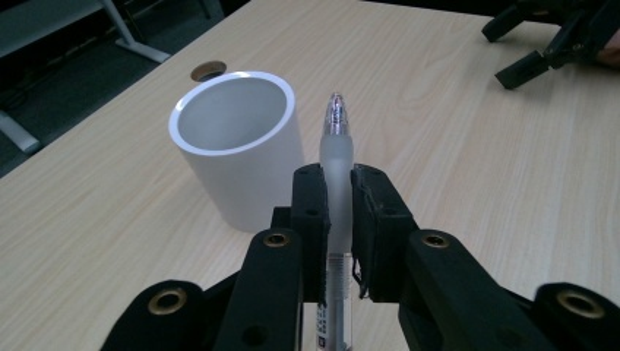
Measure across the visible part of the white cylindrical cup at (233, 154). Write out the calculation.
Actual span ~ 7.9 cm
Opposite edges: (198, 178), (296, 114)
Apparent span = sqrt((296 - 198)**2 + (178 - 114)**2) = 117 px
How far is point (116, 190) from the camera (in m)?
0.312
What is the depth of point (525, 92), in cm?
32.7
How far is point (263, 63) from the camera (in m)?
0.424
